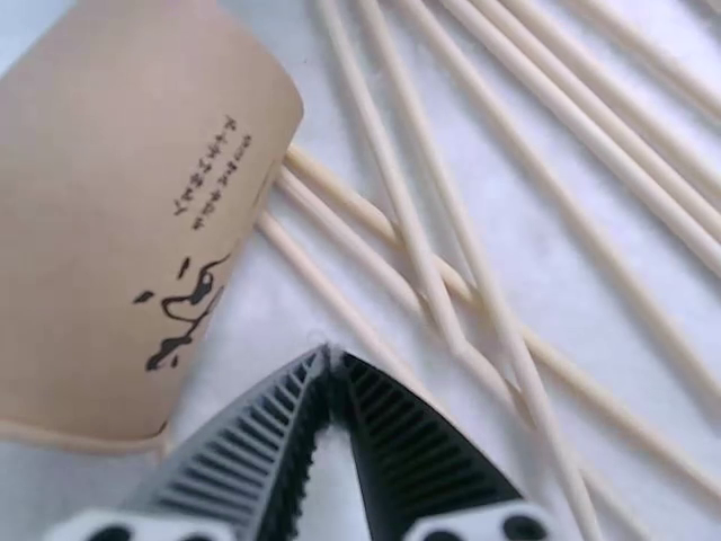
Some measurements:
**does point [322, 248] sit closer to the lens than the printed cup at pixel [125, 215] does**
no

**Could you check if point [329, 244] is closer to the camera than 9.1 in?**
yes

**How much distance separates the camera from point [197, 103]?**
About 4.4 in from the camera.

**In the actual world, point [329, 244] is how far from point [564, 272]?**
2.5 in

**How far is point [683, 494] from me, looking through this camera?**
About 5.1 in from the camera.

